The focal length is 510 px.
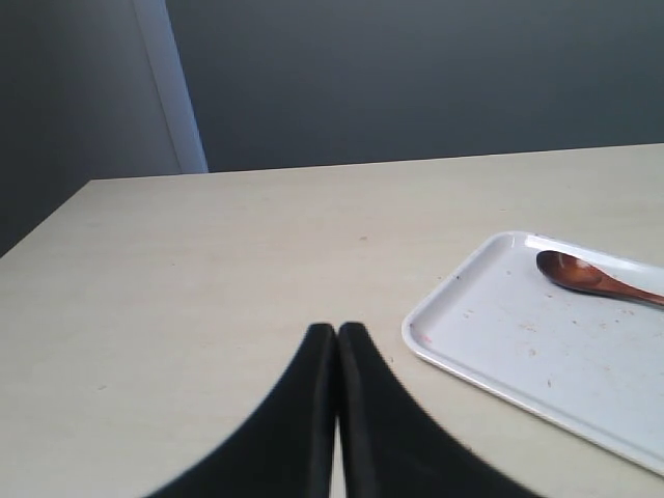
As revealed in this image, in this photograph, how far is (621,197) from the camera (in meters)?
0.568

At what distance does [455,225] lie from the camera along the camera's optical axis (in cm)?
55.0

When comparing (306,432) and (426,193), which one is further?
(426,193)

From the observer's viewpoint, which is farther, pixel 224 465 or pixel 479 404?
pixel 479 404

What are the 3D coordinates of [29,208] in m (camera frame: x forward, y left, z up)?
(1.082, 0.629, 0.038)

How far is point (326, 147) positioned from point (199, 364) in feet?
2.050

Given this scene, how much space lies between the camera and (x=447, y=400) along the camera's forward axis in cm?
34.8

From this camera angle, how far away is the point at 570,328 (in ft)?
1.302

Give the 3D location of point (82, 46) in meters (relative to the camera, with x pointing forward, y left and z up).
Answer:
(0.924, 0.443, 0.322)

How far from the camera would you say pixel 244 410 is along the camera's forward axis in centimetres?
35.8

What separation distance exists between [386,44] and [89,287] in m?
0.604

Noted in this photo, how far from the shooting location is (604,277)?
435mm

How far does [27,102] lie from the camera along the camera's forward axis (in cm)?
98.1

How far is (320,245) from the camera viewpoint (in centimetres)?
54.2

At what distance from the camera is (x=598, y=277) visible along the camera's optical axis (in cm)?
43.5

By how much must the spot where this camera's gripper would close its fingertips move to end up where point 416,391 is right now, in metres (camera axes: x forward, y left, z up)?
(0.238, -0.059, -0.084)

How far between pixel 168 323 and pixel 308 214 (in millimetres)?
220

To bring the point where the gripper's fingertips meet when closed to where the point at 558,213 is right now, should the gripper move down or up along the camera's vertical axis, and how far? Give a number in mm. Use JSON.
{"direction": "up", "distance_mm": 46}

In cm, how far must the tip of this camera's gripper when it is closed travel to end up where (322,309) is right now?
32.9

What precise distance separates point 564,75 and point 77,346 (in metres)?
0.810

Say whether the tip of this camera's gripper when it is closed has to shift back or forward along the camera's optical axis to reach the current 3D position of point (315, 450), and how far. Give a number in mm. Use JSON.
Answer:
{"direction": "back", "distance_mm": 50}

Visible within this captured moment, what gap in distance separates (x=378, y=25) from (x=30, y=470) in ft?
2.491

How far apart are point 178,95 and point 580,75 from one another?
0.702 m

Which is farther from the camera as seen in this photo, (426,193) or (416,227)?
(426,193)

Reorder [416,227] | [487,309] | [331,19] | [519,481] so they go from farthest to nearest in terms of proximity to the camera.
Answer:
[331,19] > [416,227] > [487,309] > [519,481]

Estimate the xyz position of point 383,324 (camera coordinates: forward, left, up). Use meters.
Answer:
(0.422, -0.044, -0.081)

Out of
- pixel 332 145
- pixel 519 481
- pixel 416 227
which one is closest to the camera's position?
pixel 519 481
